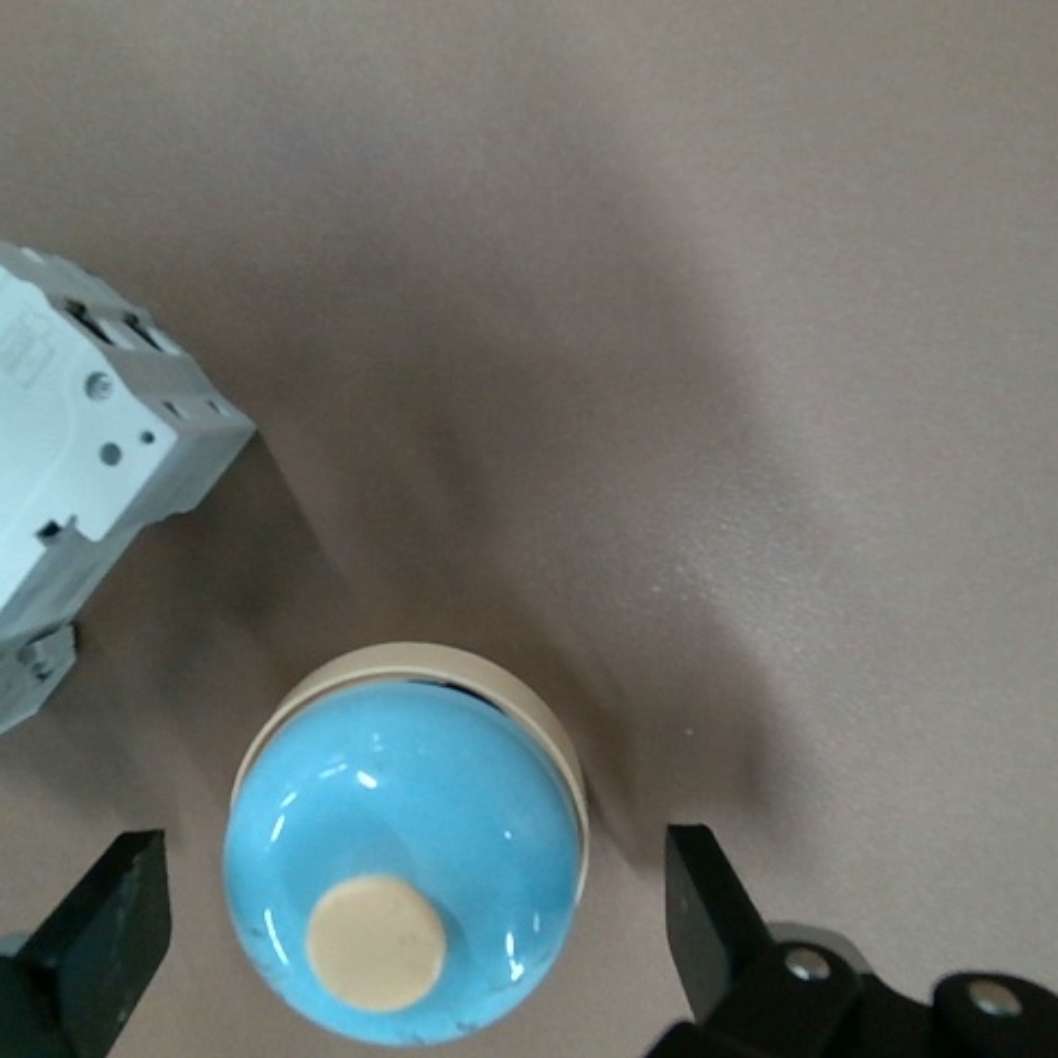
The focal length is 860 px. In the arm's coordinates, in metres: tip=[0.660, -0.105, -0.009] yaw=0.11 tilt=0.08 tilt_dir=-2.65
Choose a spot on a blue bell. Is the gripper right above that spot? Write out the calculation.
Blue bell: at (404, 862)
Where the gripper would land: (416, 843)
Gap right in the image: about 0.004 m
Gap up in the image: about 0.020 m (measured parallel to the ground, though from here the point appears below the landing spot)
Image right, in the arm's axes = (cos(yaw), sin(yaw)) = (cos(0.11), sin(0.11)) = (0.994, 0.110)
Image up, in the arm's axes = (-sin(yaw), cos(yaw)) = (-0.110, 0.994)
Move = gap right * image right + gap up * image up = 0.004 * (0.994, 0.110) + 0.020 * (-0.110, 0.994) = (0.002, 0.020) m
New position = tip + move = (0.660, -0.105) + (0.002, 0.020) = (0.662, -0.085) m
Distance to move = sqrt(0.002^2 + 0.020^2) = 0.02010 m
Lined up (within 0.02 m)? 0.02010 >= 0.02, so no
